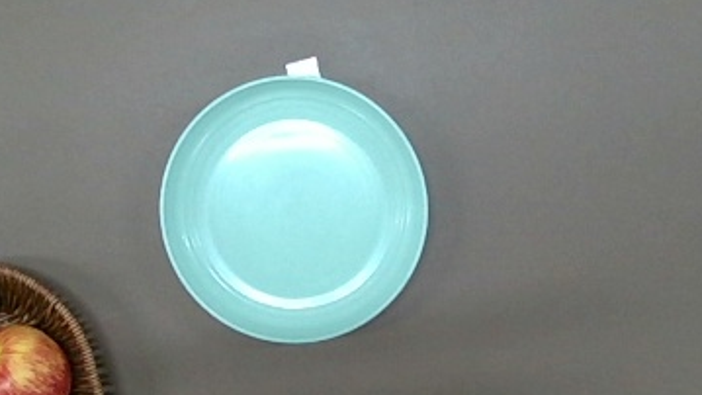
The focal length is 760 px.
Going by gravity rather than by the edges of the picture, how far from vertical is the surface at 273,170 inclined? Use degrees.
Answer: 89 deg
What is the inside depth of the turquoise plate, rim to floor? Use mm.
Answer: 18 millimeters
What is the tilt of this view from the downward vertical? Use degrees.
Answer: 2 deg
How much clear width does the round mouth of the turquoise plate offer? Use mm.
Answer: 185 millimeters
